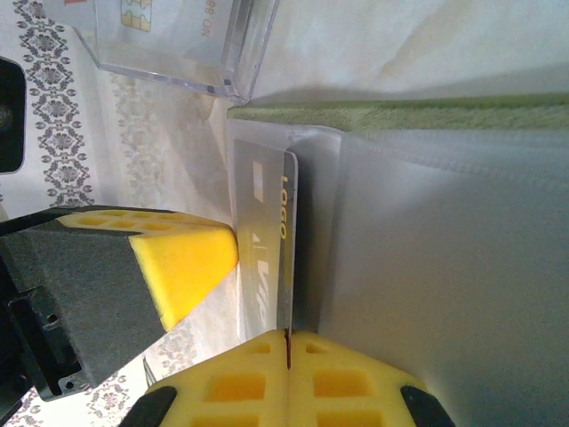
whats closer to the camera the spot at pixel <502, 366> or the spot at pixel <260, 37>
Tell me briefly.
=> The spot at pixel <502, 366>, I think.
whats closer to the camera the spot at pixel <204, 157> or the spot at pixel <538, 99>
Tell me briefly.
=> The spot at pixel <538, 99>, I think.
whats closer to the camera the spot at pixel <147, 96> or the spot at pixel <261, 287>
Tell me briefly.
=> The spot at pixel <261, 287>, I think.
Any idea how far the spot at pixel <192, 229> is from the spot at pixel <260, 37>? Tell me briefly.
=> Straight line: 2.7 inches.
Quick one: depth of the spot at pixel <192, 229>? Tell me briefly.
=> About 5.1 inches from the camera.
